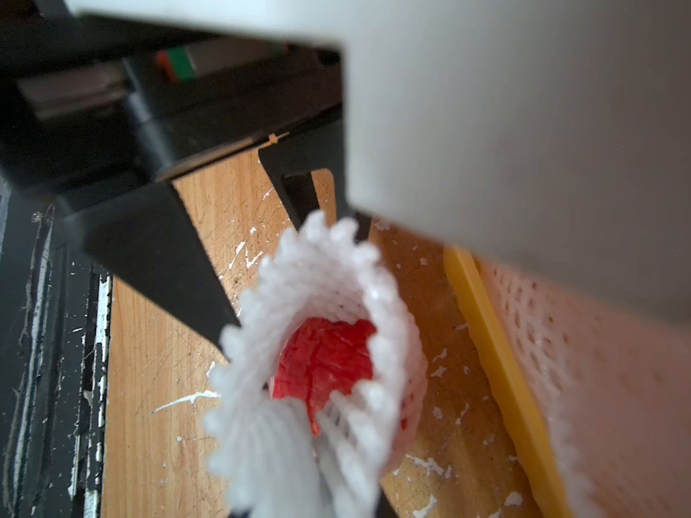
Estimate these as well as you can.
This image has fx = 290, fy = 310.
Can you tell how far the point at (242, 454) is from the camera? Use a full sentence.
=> The distance from the camera to the point at (242, 454) is 2.7 in.
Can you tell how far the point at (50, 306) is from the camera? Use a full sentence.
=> The distance from the camera to the point at (50, 306) is 8.6 in.
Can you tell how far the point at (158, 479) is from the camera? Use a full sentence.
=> The distance from the camera to the point at (158, 479) is 7.1 in.
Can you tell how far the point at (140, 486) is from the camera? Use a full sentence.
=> The distance from the camera to the point at (140, 486) is 7.1 in.
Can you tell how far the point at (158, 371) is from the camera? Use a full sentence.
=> The distance from the camera to the point at (158, 371) is 7.9 in.
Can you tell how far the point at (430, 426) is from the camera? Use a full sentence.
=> The distance from the camera to the point at (430, 426) is 7.2 in.
